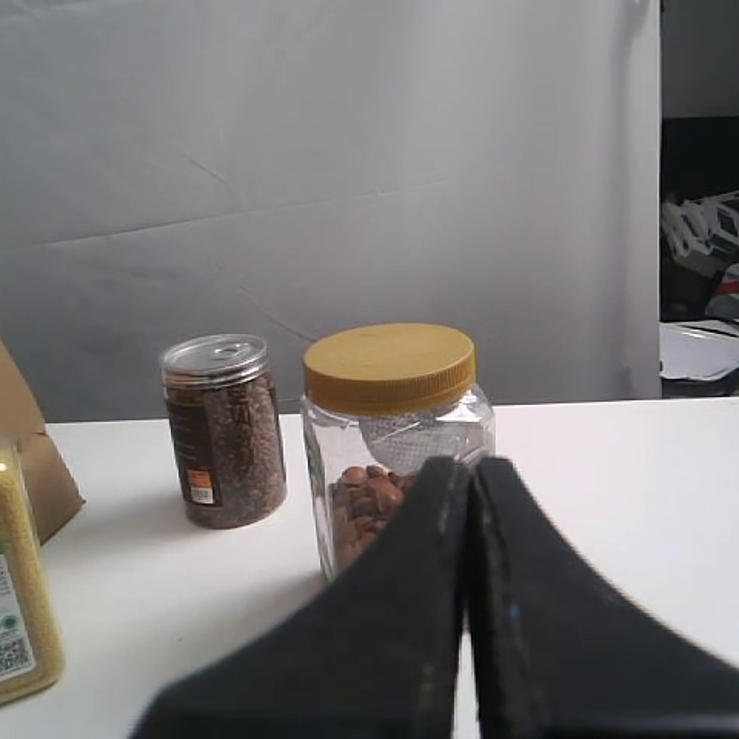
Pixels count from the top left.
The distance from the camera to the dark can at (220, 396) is 51.1 centimetres.
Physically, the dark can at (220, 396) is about 13.8 centimetres in length.
